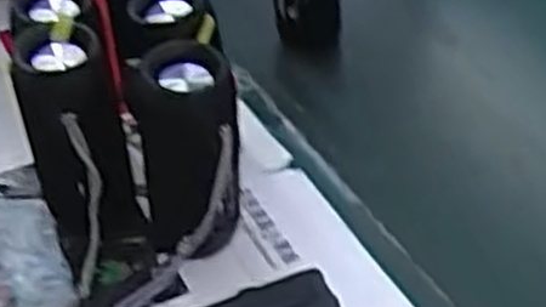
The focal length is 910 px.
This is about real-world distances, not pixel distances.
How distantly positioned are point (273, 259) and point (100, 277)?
123 millimetres

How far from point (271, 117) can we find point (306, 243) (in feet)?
0.508

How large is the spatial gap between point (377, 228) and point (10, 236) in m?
0.279

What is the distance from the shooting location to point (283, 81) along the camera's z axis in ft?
3.082

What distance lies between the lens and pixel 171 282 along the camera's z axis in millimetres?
655

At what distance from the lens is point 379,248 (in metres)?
0.690

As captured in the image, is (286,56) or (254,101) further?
(286,56)

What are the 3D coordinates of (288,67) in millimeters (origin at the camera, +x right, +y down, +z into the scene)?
(16, -89, 930)

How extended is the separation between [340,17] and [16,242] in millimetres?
382

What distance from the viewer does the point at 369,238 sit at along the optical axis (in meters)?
0.696

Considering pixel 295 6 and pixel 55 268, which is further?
pixel 295 6

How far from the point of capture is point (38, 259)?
27.09 inches

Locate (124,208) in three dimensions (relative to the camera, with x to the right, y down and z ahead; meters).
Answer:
(-0.110, 0.040, 0.695)

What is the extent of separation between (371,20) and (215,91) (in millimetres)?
350

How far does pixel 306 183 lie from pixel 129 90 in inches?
6.23

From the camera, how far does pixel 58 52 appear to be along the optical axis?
24.98 inches

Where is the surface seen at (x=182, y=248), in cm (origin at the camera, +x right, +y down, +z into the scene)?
(-6.2, 6.5, 64.4)

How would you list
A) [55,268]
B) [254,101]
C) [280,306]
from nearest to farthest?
[280,306]
[55,268]
[254,101]

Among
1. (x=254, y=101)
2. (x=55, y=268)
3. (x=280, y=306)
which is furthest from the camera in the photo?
(x=254, y=101)

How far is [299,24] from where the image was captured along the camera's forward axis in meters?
0.914

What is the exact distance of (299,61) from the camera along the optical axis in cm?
92.8

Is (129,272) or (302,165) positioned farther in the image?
(302,165)

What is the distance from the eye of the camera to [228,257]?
67.1 centimetres
